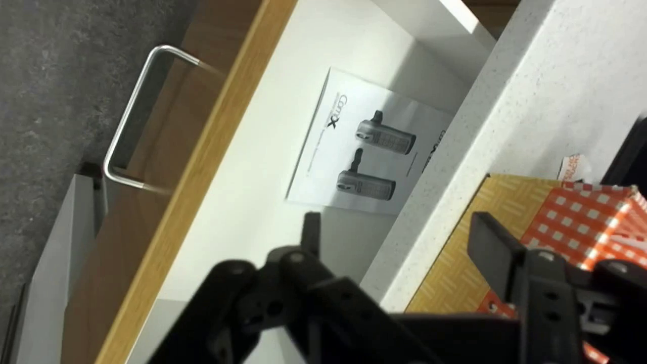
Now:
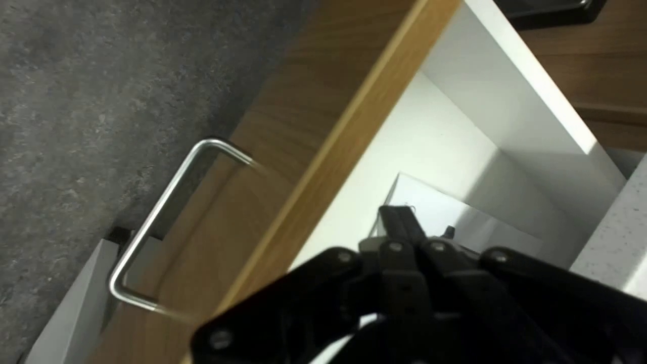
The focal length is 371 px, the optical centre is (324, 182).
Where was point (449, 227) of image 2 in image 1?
[377, 111]
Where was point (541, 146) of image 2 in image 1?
[441, 32]
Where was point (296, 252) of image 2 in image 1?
[240, 117]
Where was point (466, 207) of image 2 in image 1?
[390, 93]
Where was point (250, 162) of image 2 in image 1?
[198, 62]
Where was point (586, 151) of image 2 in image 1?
[470, 31]
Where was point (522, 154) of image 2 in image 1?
[432, 42]
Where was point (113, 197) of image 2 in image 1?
[75, 134]
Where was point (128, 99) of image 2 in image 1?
[68, 31]
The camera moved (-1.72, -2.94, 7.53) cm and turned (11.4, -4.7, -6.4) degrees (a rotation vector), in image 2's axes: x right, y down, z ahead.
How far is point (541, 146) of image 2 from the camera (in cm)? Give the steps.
In image 1: (441, 32)
Lens distortion: small
Corrected for the turn = (441, 32) rotated by (-11.4, 4.7, 6.4) degrees = (480, 124)
Shift in x = 480 - 541 = -61 px
Pixels from centre = 480 - 324 = 156 px
Depth = (focal length * move right - pixels from centre * move ahead) / shift = (371 * (-1.72) - 156 * 7.53) / (-61) = (-638.12 - 1174.68) / (-61) = -1812.8 / (-61) = 29.7 cm
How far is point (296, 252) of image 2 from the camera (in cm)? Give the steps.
In image 1: (240, 117)
Lens distortion: small
Corrected for the turn = (240, 117) rotated by (-11.4, 4.7, 6.4) degrees = (276, 185)
Shift in y = 185 - 252 = -67 px
Pixels from centre = 185 - 182 = 3 px
Depth = (focal length * move down - pixels from centre * move ahead) / shift = (371 * (-2.94) - 3 * 7.53) / (-67) = (-1090.74 - 22.59) / (-67) = -1113.33 / (-67) = 16.6 cm
